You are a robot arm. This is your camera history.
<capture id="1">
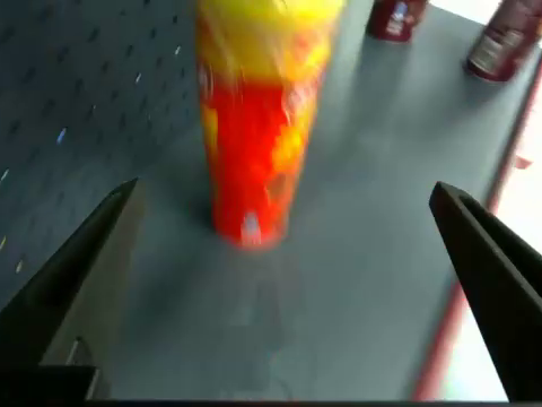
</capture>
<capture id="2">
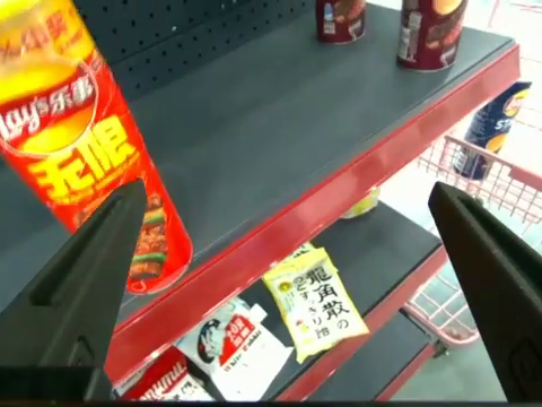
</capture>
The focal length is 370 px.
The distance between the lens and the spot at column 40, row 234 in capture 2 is 347 mm.
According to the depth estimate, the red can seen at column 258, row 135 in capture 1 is 204 mm from the camera.
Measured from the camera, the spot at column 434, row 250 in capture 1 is 318 mm away.
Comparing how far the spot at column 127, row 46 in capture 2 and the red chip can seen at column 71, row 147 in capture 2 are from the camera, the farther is the spot at column 127, row 46 in capture 2.
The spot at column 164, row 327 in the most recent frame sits 284 mm from the camera.
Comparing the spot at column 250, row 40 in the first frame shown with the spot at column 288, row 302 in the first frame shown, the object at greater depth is the spot at column 288, row 302 in the first frame shown.
